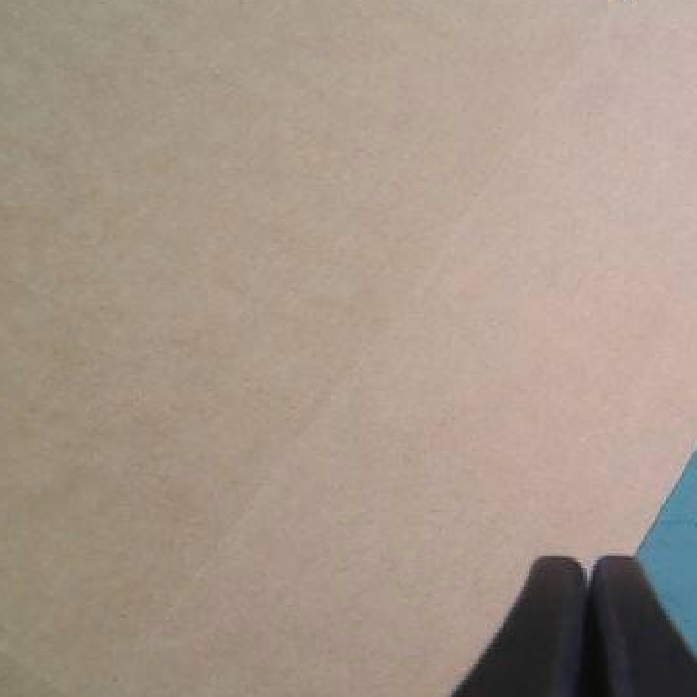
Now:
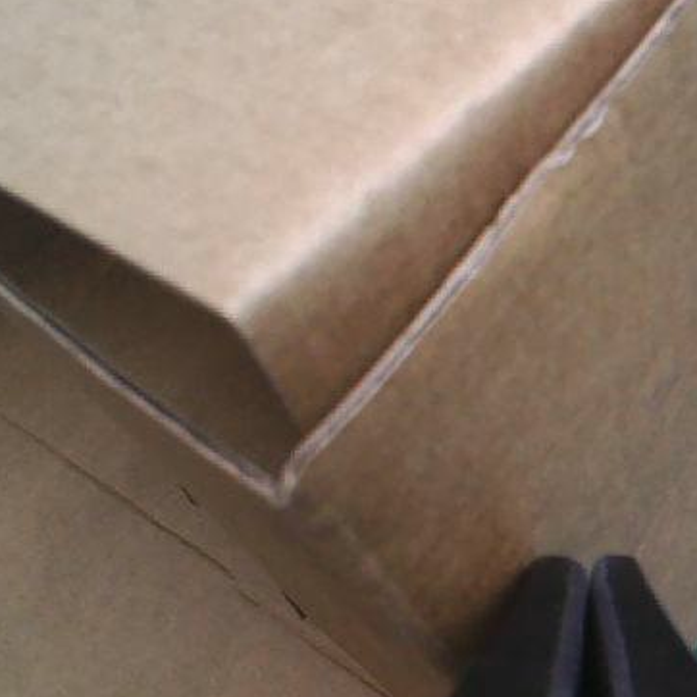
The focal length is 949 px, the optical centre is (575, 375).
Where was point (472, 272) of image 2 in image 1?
out of view
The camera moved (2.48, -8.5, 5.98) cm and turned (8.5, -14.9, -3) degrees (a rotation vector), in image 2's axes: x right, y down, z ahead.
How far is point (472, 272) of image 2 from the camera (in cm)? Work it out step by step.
In image 1: out of view, so can't triangulate
Depth ≈ 8.6 cm
